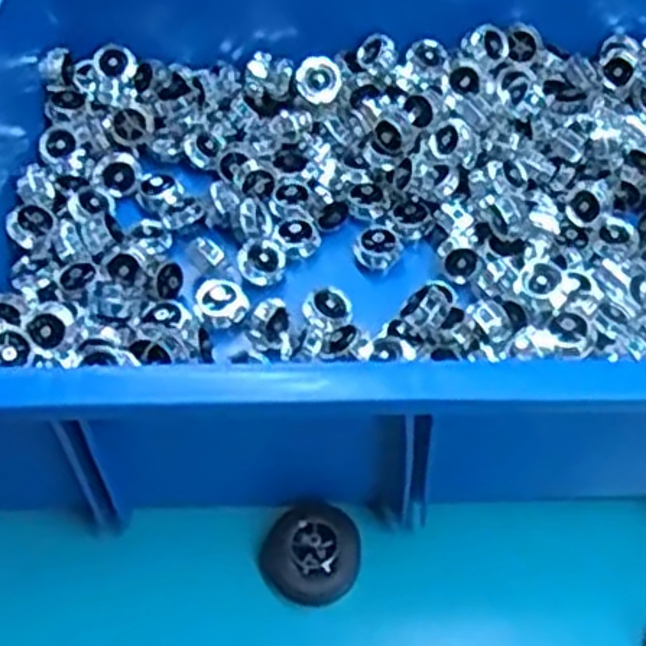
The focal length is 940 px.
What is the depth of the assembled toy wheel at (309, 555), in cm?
38.7
